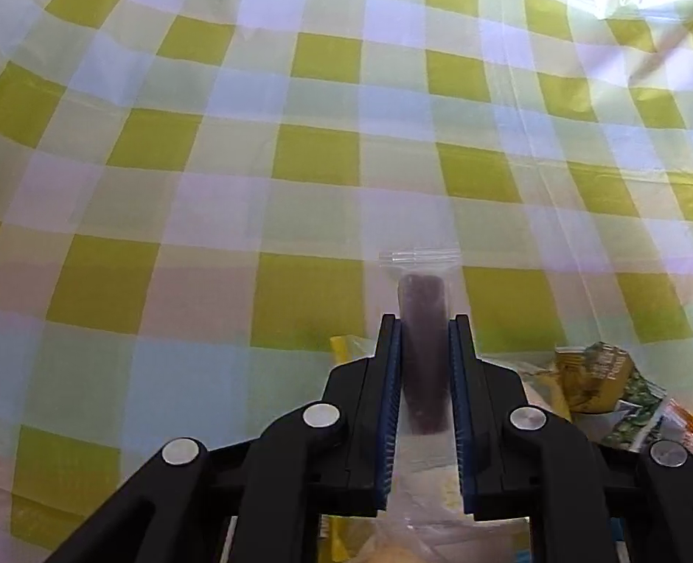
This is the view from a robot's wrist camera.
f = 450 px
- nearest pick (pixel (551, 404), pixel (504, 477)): pixel (504, 477)
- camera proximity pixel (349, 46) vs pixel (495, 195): pixel (495, 195)
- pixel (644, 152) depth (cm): 34.4
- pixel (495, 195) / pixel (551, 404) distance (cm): 16.3
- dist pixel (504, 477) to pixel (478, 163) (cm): 28.1
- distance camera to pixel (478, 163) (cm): 31.1
